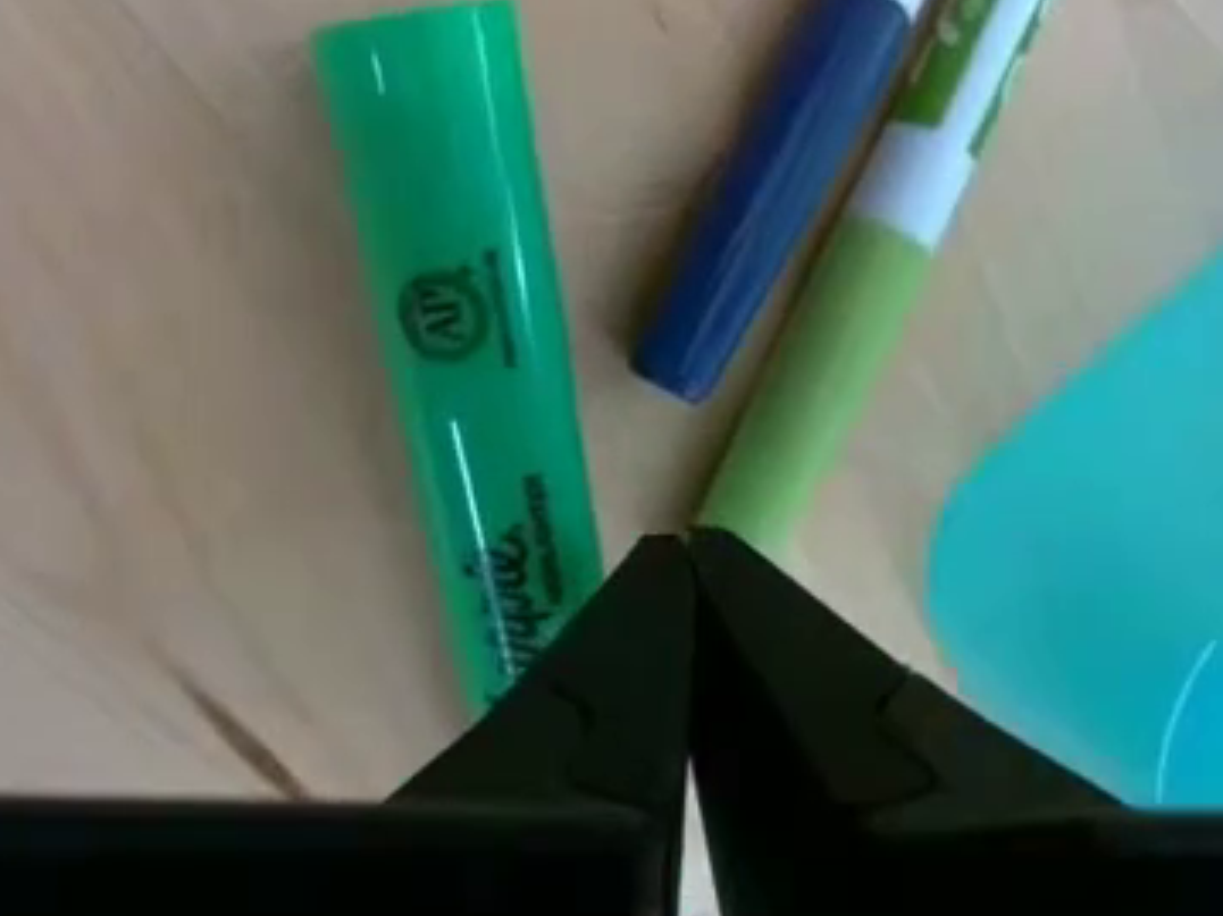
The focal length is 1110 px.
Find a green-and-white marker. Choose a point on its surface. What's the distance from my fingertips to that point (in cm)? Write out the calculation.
Where the fingertips would meet: at (686, 585), depth: about 11.0 cm
Green-and-white marker: at (860, 297), depth: about 12.4 cm
Forward = object depth - fingertip depth = 12.4 - 11.0 = 1.4 cm
Right of the fingertips: about 2.1 cm
Down from the fingertips: about -3.0 cm
Total distance = sqrt(forward^2 + right^2 + down^2) = sqrt(1.4^2 + 2.1^2 + (-3.0)^2) = 3.9 cm
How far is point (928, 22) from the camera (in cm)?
12.3
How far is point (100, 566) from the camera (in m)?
0.106
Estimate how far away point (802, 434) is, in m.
0.126
